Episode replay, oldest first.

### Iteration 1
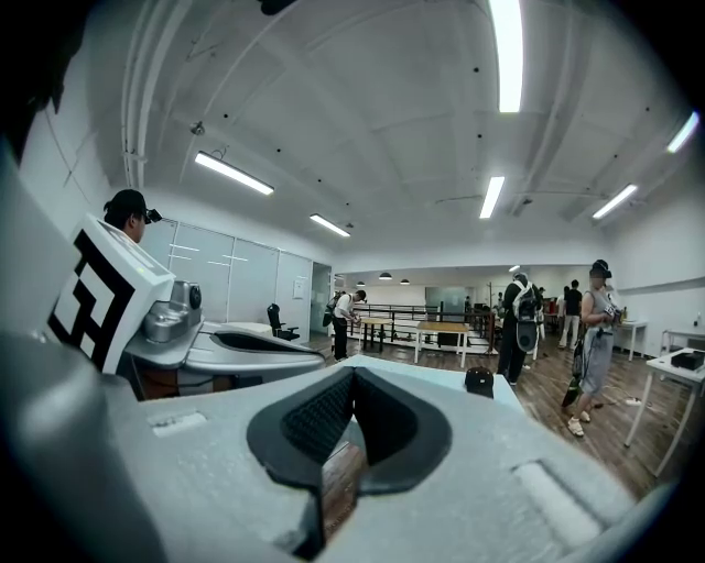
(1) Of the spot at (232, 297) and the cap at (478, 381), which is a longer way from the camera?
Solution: spot at (232, 297)

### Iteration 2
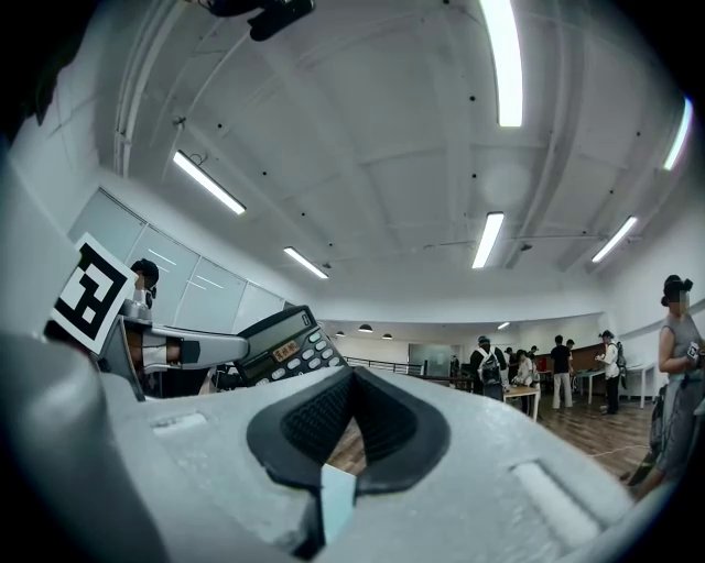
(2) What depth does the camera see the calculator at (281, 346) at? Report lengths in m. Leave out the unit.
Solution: 0.19
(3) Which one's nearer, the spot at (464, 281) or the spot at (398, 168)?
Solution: spot at (398, 168)
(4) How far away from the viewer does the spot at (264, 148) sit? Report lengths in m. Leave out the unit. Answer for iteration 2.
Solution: 1.91
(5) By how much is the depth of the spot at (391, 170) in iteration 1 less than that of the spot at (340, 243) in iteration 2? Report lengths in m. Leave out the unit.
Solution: 1.01
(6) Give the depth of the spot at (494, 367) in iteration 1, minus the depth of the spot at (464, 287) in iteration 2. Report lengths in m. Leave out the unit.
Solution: -1.07
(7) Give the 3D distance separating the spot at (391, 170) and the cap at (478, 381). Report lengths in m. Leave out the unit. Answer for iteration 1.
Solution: 3.44
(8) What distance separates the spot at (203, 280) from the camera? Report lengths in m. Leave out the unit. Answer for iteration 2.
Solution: 2.33
